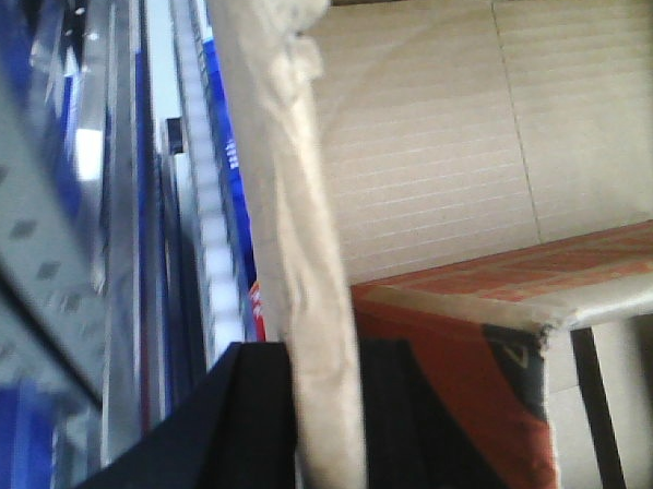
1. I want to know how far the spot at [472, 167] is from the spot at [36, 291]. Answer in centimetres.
28.1
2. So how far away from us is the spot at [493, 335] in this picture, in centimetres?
14.4
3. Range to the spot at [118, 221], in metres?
0.433
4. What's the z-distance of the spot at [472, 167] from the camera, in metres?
0.296
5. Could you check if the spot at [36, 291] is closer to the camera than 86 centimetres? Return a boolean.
true
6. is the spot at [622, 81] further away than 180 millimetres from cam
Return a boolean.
true
